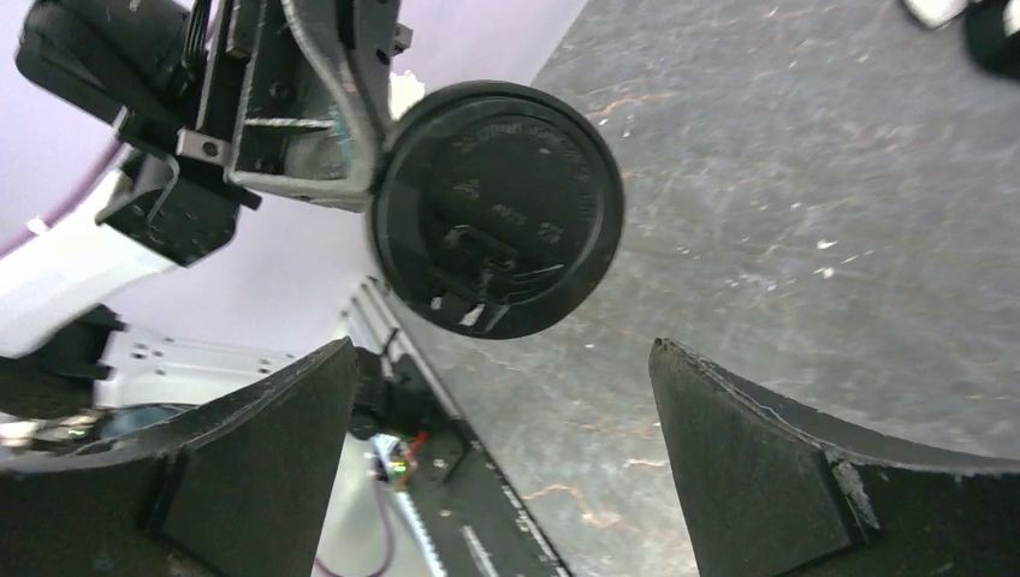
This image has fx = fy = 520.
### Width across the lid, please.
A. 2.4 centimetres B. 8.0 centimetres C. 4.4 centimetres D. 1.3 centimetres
B.

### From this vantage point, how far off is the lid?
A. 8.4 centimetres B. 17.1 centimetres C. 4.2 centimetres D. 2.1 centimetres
B.

